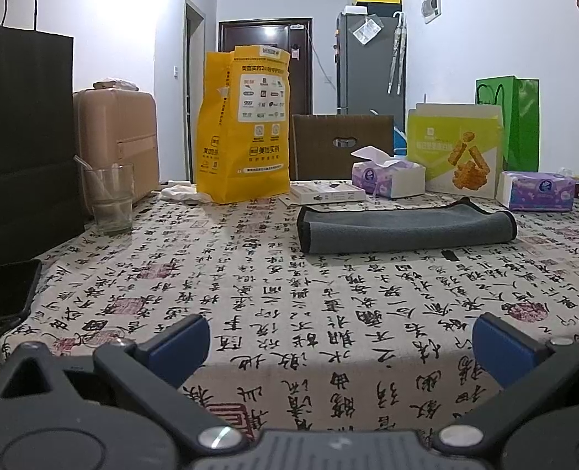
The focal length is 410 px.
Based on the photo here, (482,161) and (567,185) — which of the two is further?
(482,161)

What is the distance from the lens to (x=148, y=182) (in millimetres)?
859

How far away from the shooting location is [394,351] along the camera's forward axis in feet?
0.938

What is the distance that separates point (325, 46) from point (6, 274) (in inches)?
192.32

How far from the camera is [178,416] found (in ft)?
0.221

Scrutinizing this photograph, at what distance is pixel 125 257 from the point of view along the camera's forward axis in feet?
1.652

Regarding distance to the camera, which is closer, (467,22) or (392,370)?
(392,370)

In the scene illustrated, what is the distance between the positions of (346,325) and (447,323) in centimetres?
8.4

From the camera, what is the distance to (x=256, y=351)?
297 mm

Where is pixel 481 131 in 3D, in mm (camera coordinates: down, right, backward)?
(-209, 383, -749)

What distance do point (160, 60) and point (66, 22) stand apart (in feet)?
3.007

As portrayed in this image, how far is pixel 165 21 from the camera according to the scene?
290.6 centimetres

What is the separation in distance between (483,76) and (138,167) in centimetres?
163.1

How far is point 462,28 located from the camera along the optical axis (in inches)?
73.16

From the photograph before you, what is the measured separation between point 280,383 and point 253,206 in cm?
51.6

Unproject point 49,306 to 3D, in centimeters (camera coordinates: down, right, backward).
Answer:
(7.3, -24.3, -36.0)

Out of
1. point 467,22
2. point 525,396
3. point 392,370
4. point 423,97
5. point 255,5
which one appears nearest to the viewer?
point 525,396

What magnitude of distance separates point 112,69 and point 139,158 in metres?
2.470

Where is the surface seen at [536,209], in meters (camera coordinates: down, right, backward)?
(-0.044, 0.443, -0.647)

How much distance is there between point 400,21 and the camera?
3.037 m

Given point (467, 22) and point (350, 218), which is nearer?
point (350, 218)

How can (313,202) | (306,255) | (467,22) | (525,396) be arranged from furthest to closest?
(467,22) → (313,202) → (306,255) → (525,396)

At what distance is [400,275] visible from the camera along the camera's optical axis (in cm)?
42.2
